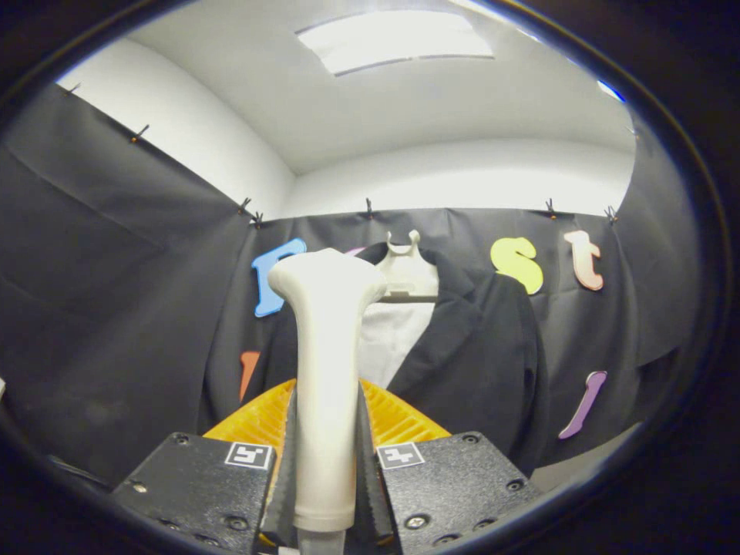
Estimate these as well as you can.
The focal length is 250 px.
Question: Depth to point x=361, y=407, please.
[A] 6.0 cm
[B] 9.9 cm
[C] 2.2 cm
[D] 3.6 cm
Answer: B

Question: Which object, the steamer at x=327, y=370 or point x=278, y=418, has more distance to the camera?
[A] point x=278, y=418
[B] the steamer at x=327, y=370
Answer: B

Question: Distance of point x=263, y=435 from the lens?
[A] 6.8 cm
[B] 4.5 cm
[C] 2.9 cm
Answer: A

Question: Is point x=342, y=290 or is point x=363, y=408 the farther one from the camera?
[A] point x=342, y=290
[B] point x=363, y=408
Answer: A

